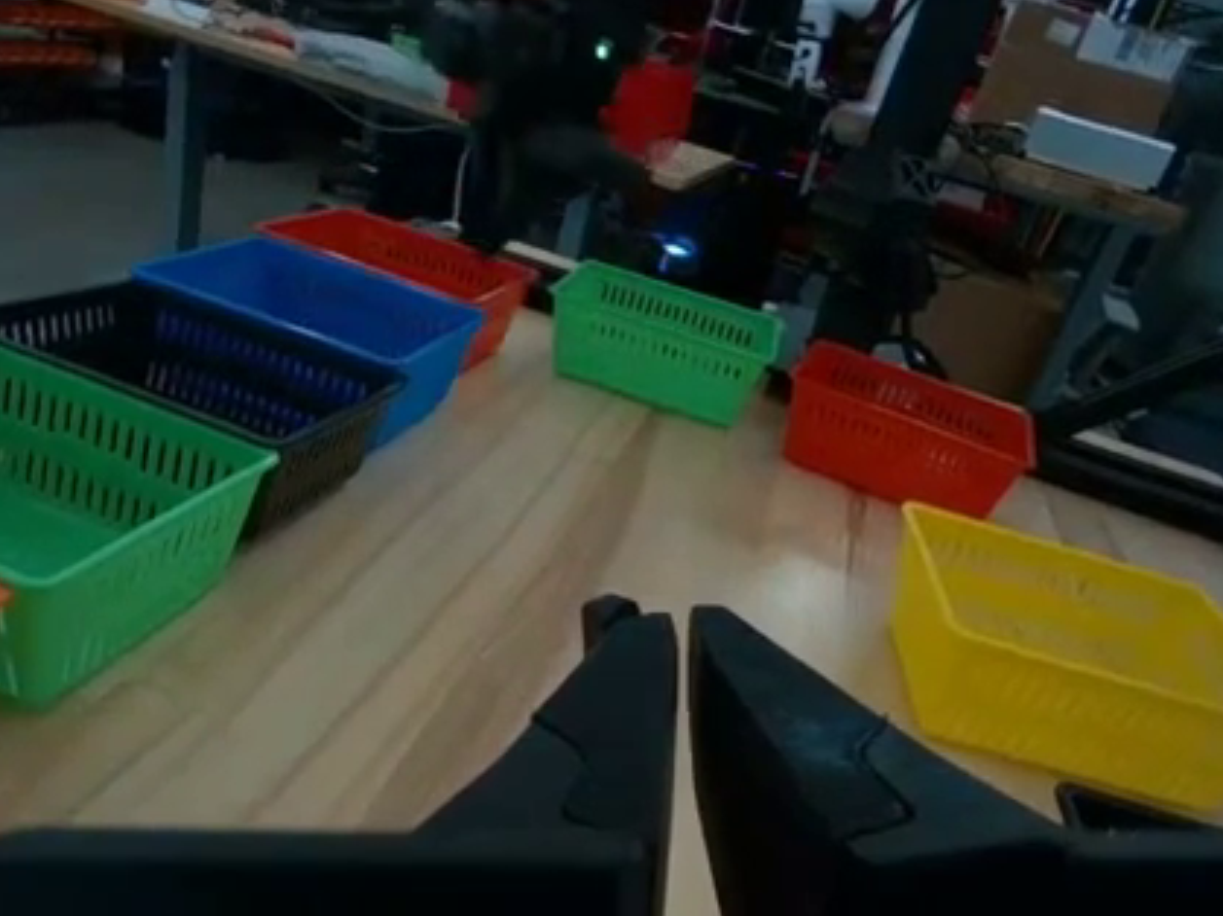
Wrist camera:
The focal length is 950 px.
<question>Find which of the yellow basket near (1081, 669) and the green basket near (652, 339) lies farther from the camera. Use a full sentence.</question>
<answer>Comparing the green basket near (652, 339) and the yellow basket near (1081, 669), the more distant object is the green basket.</answer>
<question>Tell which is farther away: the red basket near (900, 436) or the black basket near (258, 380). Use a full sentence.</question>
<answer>Of the red basket near (900, 436) and the black basket near (258, 380), the one farther from the camera is the red basket.</answer>
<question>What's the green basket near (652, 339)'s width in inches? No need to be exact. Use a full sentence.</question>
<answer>The span of the green basket near (652, 339) from edge to edge is 6 in.</answer>
